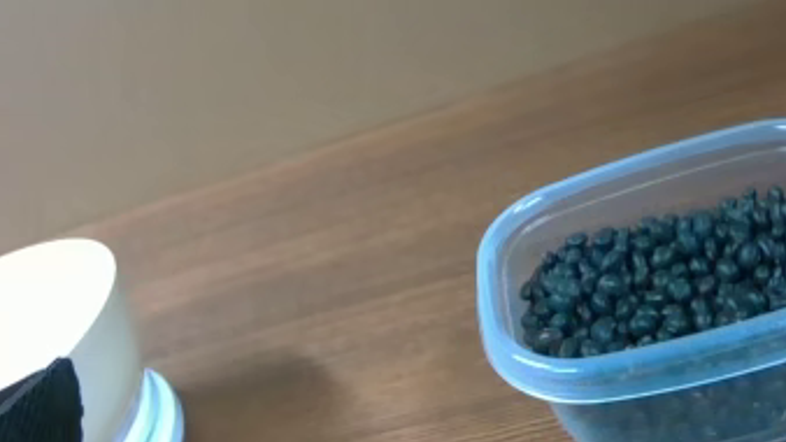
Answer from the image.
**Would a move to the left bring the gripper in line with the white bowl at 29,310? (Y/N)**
Y

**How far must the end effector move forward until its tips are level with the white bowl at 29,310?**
10 in more.

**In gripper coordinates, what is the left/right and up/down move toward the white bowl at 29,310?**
Move 9 in to the left and 7 in down.

